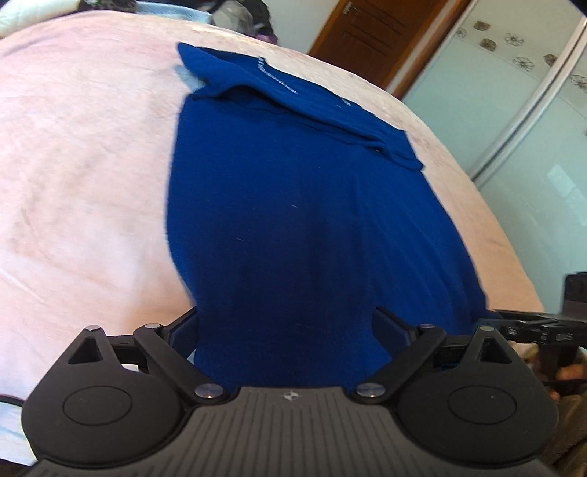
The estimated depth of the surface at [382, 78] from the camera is 2282 mm.
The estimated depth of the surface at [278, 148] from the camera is 279 mm.
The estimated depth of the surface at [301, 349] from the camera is 154 mm.
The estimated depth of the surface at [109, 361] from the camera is 65 mm.
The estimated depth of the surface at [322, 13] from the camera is 1771 mm.
